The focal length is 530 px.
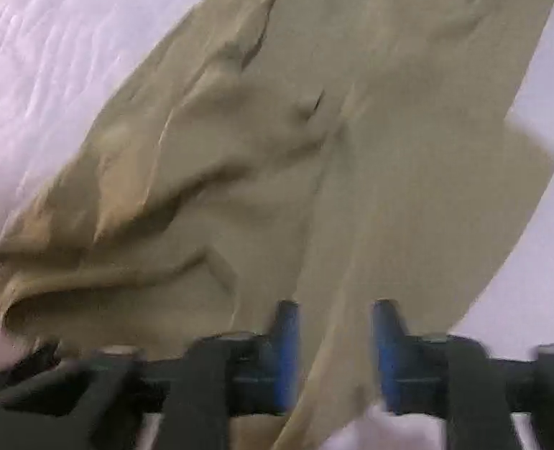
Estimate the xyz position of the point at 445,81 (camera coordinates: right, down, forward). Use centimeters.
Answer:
(14.4, -12.3, 43.0)

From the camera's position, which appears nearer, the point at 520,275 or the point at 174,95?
the point at 520,275

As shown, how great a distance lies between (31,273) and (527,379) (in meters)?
0.358

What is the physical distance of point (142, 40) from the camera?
49.5cm

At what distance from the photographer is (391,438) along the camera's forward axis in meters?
0.292

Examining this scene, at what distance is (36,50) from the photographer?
50.4 cm

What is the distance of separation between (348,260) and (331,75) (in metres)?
0.179

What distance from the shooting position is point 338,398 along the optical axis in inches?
11.95

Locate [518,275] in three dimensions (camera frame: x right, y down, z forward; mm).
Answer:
(169, 38, 349)

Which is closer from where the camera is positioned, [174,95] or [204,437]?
[204,437]

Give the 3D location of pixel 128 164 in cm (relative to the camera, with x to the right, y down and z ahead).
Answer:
(-11.5, -4.5, 40.0)

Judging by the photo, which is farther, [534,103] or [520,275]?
[534,103]

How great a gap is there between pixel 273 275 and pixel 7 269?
19.9 centimetres

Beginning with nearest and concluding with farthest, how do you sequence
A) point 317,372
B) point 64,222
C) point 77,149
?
point 317,372 → point 64,222 → point 77,149

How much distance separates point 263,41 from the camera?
467 mm

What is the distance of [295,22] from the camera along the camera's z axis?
483 mm

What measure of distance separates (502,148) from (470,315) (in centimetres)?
13.6

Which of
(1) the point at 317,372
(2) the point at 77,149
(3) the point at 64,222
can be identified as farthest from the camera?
(2) the point at 77,149

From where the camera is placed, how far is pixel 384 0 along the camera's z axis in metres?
0.508

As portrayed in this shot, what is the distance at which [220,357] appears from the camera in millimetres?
89

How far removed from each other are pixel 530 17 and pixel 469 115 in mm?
184

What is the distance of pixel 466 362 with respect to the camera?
85 millimetres

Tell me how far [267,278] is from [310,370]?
2.62 inches
